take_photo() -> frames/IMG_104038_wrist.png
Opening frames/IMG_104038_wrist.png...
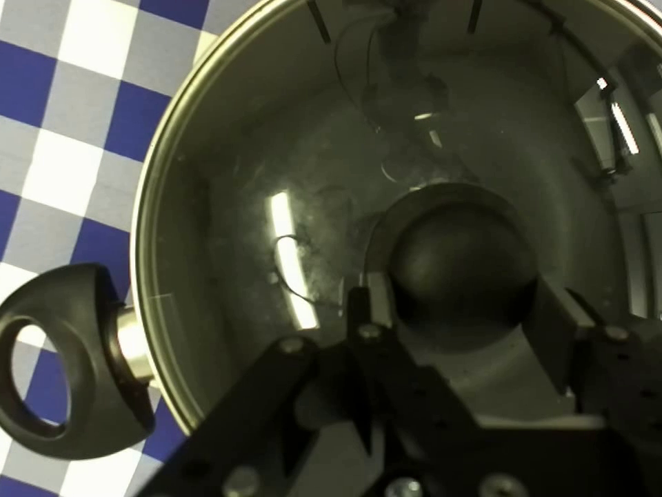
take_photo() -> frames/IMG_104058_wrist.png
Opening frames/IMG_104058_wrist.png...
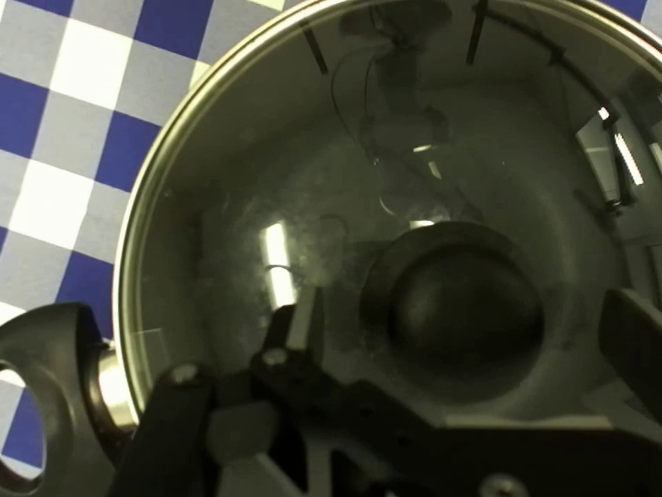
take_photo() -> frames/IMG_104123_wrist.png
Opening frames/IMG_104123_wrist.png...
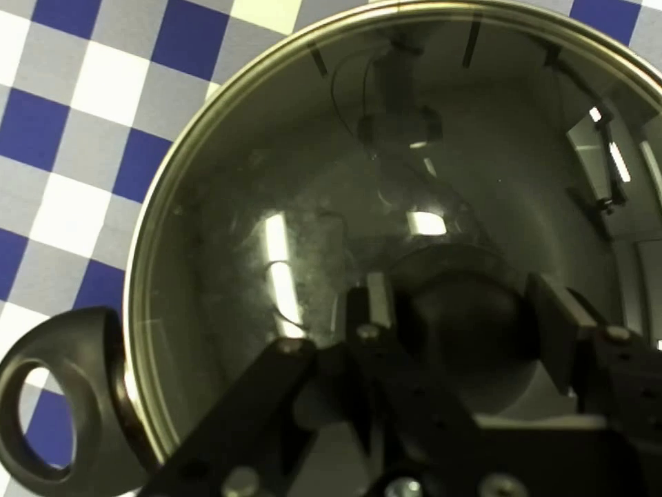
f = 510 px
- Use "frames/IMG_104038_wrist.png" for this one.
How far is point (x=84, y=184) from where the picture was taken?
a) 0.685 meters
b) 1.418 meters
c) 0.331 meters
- c
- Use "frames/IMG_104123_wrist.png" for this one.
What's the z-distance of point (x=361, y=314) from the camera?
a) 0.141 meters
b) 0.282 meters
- a
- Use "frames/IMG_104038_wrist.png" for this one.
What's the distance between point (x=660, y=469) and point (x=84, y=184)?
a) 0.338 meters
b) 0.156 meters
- a
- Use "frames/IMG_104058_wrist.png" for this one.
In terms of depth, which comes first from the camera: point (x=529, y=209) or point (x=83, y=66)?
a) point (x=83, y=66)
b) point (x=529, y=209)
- b
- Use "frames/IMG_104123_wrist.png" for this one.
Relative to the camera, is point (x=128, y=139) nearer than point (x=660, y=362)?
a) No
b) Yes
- a
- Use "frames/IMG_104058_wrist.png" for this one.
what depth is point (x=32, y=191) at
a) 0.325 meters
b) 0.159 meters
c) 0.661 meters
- a
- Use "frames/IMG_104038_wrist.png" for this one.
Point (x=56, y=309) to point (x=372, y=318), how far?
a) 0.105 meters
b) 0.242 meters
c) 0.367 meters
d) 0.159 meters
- d
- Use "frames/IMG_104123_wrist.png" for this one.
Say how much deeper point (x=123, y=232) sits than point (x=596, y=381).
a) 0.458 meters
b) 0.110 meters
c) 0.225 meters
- c
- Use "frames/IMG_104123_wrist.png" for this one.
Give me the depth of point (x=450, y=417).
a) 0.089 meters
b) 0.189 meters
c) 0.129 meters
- a
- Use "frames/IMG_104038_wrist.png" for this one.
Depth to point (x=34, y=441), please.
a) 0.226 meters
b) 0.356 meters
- a
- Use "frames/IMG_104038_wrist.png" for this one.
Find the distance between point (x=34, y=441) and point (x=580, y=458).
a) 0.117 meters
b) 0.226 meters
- b
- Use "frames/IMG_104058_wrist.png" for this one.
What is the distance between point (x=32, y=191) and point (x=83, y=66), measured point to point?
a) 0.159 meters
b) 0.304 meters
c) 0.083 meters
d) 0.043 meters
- c
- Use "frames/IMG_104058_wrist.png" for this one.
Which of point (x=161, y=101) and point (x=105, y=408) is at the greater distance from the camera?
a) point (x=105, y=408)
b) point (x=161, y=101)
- b
